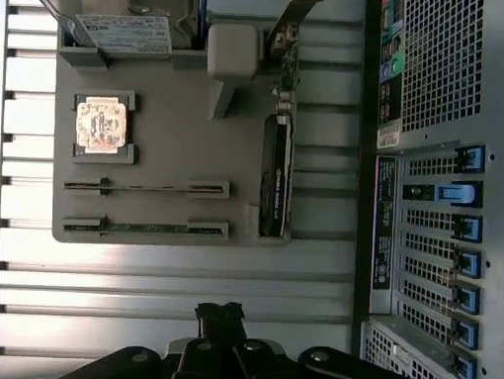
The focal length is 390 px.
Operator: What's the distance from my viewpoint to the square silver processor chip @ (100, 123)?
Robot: 0.343 m
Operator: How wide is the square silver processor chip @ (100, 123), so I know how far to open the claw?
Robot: 0.044 m
